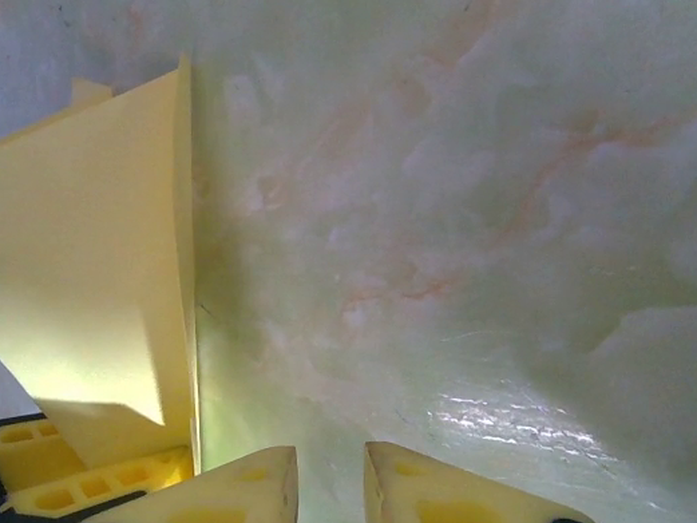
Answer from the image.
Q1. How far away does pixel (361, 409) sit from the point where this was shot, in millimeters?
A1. About 136 mm.

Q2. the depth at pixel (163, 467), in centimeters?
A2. Roughly 17.3 cm from the viewpoint.

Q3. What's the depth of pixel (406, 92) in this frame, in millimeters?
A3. I'd estimate 109 mm.

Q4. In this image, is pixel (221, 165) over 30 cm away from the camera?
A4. No

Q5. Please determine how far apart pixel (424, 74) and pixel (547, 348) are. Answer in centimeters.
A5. Around 5.9 cm.

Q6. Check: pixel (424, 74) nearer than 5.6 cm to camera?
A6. No

